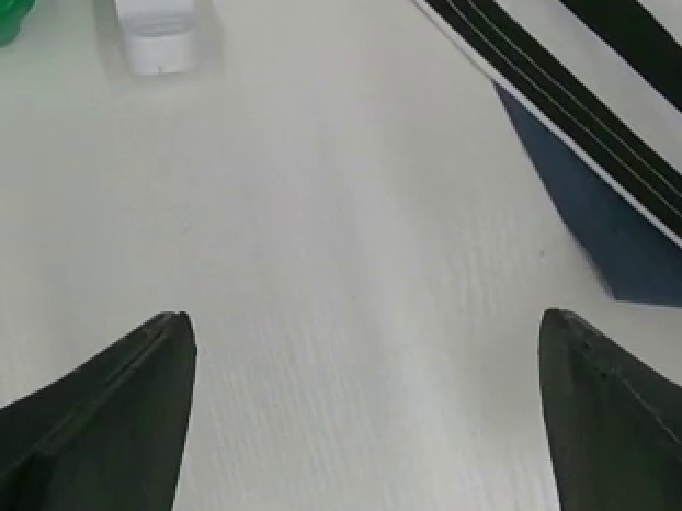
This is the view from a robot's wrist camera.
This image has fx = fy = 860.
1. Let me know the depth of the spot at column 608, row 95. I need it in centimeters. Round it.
35
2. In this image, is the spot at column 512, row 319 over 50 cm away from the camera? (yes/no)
no
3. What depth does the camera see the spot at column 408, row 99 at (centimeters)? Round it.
35
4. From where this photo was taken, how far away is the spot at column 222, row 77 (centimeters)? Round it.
34
